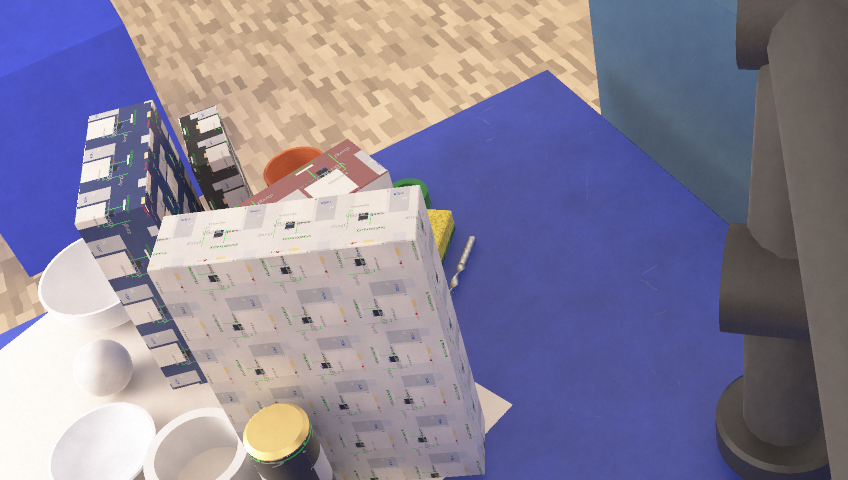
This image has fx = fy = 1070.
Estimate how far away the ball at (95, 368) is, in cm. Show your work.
True span ~ 5.5 cm
Endpoints: (73, 368), (132, 368)
Span in pixels = 132 - 73 = 59 px
Distance = focal length * true span / span in pixels = 1070 * 5.5 / 59 = 99.7 cm
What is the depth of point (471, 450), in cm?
88.7
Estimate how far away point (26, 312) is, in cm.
251.9
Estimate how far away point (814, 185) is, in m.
0.580
